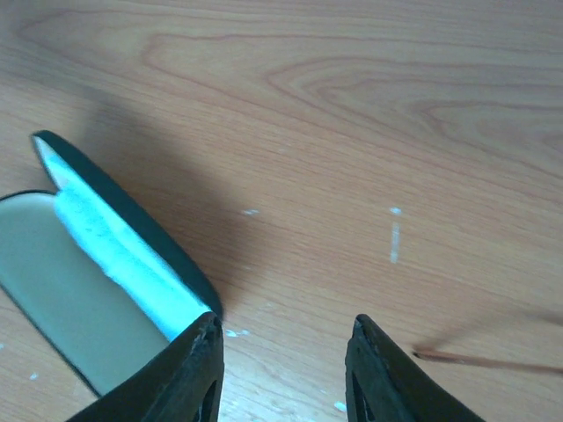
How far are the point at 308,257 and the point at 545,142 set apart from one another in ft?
0.499

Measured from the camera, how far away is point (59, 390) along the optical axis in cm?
24.4

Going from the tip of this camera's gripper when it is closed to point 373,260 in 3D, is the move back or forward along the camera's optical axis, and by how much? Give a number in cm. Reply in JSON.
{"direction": "forward", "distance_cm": 11.4}

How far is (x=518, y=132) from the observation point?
0.197 meters

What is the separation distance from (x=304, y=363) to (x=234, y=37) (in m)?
0.217

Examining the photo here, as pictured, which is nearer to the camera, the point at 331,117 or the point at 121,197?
the point at 121,197

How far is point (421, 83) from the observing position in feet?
0.679

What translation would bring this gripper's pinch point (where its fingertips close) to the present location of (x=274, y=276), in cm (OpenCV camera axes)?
(-0.6, 1.0, 12.4)

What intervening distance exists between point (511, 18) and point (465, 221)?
122 millimetres

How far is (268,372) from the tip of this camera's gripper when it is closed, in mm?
142

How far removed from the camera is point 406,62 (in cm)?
20.9

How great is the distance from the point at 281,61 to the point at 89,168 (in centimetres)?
13.4

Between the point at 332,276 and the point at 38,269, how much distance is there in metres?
0.185

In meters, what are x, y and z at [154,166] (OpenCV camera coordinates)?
(-0.087, -0.029, 0.236)

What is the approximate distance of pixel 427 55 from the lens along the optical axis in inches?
8.14

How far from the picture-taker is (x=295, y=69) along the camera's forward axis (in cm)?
22.0

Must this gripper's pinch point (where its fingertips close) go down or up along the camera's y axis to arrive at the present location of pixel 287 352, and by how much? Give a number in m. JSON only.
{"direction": "down", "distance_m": 0.058}

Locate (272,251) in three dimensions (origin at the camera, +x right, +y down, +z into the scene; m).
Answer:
(-0.006, 0.027, 0.220)

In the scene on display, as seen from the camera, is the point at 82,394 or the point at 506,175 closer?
the point at 506,175

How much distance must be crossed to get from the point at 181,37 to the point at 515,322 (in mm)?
276

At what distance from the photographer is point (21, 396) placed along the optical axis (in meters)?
0.249

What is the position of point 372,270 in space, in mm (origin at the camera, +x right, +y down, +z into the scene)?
(56, 37, 209)

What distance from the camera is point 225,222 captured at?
0.226m

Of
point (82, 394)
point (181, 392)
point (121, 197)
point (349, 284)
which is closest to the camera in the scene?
point (181, 392)

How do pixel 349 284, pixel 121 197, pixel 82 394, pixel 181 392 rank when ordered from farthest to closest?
pixel 82 394
pixel 349 284
pixel 121 197
pixel 181 392

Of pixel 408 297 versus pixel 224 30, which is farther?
pixel 224 30

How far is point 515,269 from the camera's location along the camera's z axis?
19.6 centimetres
